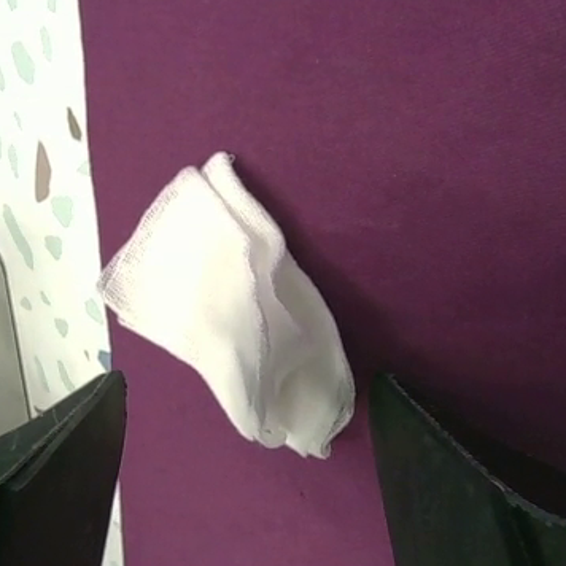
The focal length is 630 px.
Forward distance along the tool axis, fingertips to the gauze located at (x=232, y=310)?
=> 16 millimetres.
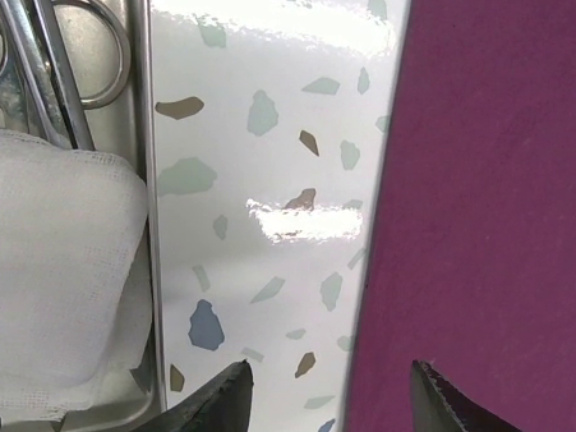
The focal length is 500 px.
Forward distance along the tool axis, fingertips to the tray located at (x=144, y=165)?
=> 48 millimetres.
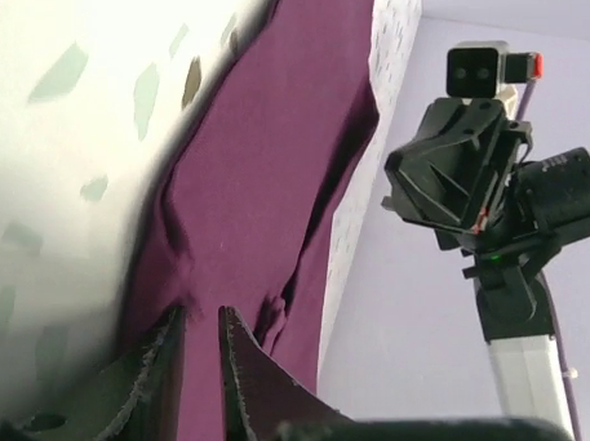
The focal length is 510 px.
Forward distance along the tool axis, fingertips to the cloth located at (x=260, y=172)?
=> 61 millimetres.
